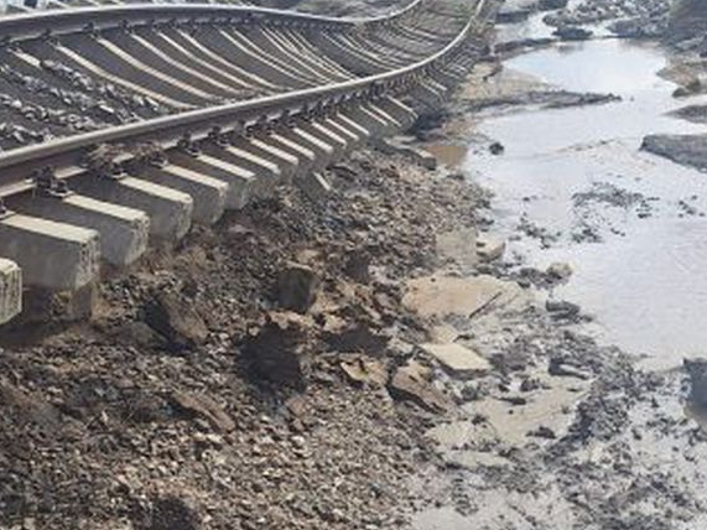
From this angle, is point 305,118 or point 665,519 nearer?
point 665,519

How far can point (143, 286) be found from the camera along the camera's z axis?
6437mm

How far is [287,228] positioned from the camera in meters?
8.76

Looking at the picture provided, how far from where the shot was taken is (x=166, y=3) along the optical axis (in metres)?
12.6

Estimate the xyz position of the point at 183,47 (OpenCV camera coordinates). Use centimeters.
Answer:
(-162, -208, 1185)

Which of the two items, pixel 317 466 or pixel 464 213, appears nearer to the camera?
pixel 317 466

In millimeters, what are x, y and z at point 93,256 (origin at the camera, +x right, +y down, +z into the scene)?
(-1039, -34, 5026)

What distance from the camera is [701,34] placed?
82.6 ft

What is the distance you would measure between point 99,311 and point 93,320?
0.11 meters

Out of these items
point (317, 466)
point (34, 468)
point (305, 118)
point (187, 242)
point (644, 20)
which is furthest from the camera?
point (644, 20)

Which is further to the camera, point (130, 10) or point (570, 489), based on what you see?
point (130, 10)

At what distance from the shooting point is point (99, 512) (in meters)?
4.81

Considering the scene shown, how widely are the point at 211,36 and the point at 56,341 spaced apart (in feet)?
25.2

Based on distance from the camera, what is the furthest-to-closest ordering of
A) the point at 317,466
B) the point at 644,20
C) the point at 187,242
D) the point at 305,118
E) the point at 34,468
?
the point at 644,20 > the point at 305,118 > the point at 187,242 > the point at 317,466 > the point at 34,468

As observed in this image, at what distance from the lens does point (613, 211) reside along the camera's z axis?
40.7 ft

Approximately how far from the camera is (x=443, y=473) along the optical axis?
21.2ft

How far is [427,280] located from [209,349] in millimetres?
3486

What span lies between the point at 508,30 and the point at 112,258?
928 inches

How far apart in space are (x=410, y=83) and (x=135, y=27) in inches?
191

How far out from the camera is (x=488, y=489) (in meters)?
6.37

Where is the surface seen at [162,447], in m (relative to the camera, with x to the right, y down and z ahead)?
(-0.81, 0.78, 5.39)

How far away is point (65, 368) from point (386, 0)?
25982 millimetres

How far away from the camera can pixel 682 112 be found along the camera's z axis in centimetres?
1767
